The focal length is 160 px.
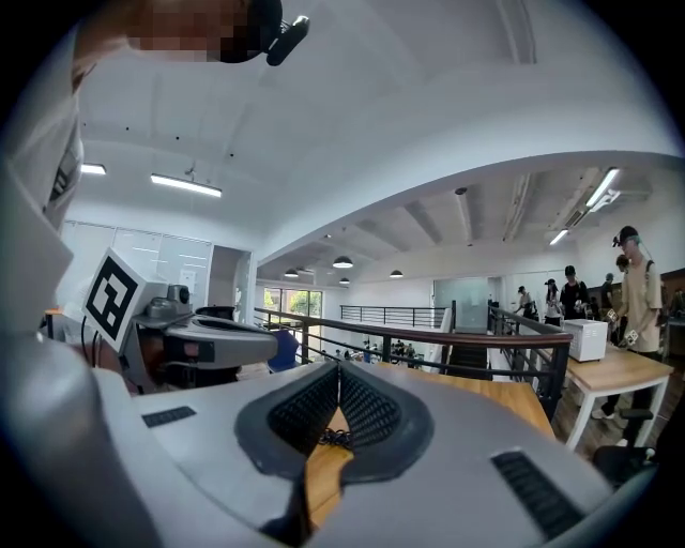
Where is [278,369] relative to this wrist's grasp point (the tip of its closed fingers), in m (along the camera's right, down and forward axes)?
(-0.698, 0.949, 1.484)

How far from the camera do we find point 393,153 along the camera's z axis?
1.313 m

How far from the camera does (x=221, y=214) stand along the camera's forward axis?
9.517ft

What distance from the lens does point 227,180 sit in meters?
2.615

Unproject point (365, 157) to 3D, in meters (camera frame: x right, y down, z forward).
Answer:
(0.263, -1.385, 1.566)

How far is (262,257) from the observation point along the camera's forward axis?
10.989 ft

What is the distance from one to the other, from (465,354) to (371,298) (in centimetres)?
433.0

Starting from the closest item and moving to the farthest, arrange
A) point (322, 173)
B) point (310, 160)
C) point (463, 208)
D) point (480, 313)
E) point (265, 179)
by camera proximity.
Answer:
point (322, 173) < point (310, 160) < point (265, 179) < point (463, 208) < point (480, 313)

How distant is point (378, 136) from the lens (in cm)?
146.1

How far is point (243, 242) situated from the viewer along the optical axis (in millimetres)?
3254

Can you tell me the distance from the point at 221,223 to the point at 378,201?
3368 mm

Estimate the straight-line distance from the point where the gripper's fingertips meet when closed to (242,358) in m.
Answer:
0.090

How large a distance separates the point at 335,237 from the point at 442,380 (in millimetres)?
5102

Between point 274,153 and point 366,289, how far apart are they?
631.7cm

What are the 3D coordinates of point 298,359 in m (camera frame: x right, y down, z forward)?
(-0.625, 1.123, 2.105)

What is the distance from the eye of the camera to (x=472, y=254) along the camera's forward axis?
487.1 centimetres

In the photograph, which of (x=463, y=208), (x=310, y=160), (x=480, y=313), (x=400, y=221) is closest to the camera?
(x=310, y=160)

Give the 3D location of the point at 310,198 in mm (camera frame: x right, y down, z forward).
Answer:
(-472, -1221, 2248)

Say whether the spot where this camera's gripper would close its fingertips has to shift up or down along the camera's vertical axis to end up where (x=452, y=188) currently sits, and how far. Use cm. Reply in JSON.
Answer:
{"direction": "up", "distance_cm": 79.0}

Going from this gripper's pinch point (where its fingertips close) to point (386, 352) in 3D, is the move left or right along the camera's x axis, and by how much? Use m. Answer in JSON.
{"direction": "right", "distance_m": 0.368}

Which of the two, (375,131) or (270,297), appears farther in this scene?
(270,297)

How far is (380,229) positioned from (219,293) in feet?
18.086

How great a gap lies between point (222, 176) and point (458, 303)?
26.975 feet

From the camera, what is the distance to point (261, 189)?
3064mm

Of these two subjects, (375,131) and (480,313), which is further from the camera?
(480,313)

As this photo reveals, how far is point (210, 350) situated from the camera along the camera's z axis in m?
0.108

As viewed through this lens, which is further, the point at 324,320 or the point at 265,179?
the point at 265,179
